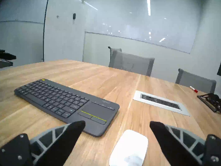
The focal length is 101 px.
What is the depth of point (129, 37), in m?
2.473
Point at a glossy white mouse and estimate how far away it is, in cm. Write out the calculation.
Location: (129, 152)
Edge pixels: (114, 147), (143, 160)
Size in the image = √((143 − 114)² + (160 − 147)²) = 32 px
Real size ≈ 5.8 cm
Distance = focal length × real size / size in the image = 101 × 5.8 / 32 = 18.3 cm
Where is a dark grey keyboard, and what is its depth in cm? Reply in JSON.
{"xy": [66, 102], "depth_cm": 28.1}
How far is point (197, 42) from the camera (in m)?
2.028
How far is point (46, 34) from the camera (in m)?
1.574
